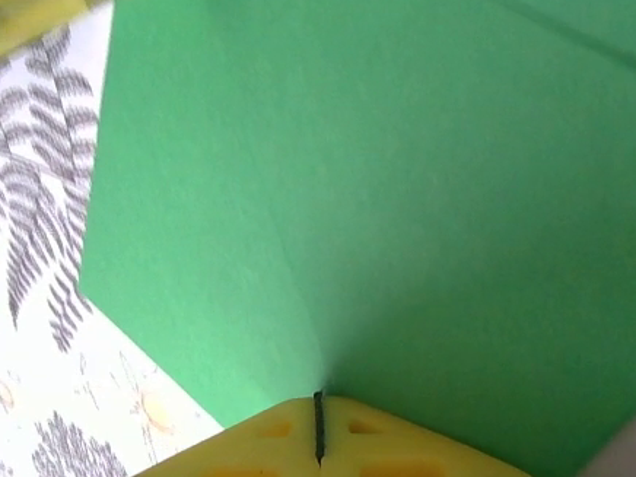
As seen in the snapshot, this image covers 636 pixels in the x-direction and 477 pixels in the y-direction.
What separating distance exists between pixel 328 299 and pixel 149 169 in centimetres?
4.1

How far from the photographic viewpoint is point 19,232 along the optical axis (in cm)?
13.9

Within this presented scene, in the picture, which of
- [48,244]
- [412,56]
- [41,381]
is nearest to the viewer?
[412,56]

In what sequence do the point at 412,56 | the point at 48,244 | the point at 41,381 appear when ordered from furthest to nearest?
1. the point at 41,381
2. the point at 48,244
3. the point at 412,56

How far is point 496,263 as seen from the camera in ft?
0.228

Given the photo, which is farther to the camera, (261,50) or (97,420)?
(97,420)

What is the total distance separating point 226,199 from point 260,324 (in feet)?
0.073

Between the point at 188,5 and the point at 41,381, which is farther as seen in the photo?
the point at 41,381

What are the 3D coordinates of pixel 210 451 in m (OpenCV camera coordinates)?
(-0.014, 0.027, 0.074)

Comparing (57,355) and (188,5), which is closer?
(188,5)

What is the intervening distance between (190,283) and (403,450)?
5.1 centimetres

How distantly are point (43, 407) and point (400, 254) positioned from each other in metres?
0.134

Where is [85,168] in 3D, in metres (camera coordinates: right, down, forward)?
(-0.047, -0.014, 0.114)

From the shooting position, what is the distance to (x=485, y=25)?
0.200 ft

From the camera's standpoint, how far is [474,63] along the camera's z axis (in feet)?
0.206

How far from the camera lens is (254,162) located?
0.087m

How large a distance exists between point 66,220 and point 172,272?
0.111 feet

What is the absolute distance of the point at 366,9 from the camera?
68 millimetres

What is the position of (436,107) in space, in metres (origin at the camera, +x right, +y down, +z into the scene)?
(0.014, -0.016, 0.067)

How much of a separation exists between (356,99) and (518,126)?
0.021 meters

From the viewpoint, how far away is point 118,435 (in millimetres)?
142

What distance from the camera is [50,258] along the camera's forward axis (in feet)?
0.440

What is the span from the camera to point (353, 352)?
0.088m
